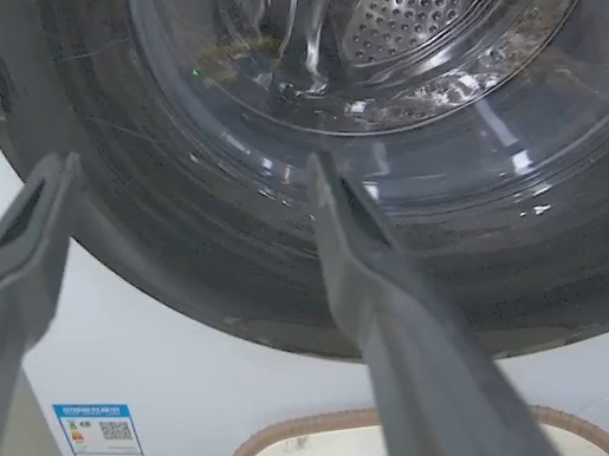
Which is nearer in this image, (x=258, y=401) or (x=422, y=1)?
(x=422, y=1)

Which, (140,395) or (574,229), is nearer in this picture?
(574,229)

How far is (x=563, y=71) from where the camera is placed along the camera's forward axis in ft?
1.211

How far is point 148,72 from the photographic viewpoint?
0.335 metres

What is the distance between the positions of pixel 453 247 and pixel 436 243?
0.033 feet

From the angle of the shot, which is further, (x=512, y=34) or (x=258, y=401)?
(x=258, y=401)

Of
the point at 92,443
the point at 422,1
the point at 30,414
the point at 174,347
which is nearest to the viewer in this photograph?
the point at 422,1

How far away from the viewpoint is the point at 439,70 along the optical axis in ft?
1.243

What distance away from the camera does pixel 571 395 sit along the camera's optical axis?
50.6cm

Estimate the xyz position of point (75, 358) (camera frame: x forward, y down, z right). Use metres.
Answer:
(0.469, 0.108, -0.188)

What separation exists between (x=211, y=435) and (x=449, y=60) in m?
0.372

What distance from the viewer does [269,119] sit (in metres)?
0.380

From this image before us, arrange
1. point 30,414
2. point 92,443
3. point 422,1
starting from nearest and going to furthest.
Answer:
point 422,1 < point 92,443 < point 30,414

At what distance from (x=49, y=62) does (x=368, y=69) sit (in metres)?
0.200

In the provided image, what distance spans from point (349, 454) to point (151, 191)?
0.275 meters

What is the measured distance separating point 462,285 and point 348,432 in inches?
6.57

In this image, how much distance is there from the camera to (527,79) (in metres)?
0.378

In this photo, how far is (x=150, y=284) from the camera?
374mm

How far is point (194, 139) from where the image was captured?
1.188 ft

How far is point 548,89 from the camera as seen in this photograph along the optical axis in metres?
0.376

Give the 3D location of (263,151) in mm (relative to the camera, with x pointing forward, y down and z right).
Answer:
(384, -50, -28)

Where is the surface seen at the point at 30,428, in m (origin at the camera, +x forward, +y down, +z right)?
(0.658, 0.231, -0.314)

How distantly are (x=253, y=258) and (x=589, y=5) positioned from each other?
0.249m
